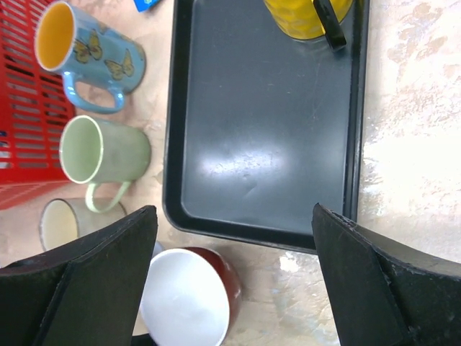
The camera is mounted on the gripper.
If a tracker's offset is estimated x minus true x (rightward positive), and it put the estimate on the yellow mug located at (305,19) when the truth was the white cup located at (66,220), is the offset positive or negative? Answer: positive
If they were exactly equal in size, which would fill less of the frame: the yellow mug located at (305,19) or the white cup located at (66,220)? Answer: the white cup
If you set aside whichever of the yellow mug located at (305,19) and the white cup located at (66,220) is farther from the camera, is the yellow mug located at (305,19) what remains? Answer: yes
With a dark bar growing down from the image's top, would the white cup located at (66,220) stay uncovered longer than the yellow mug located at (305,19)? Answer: yes
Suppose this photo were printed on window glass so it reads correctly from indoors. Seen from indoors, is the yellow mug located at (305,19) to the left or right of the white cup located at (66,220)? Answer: right
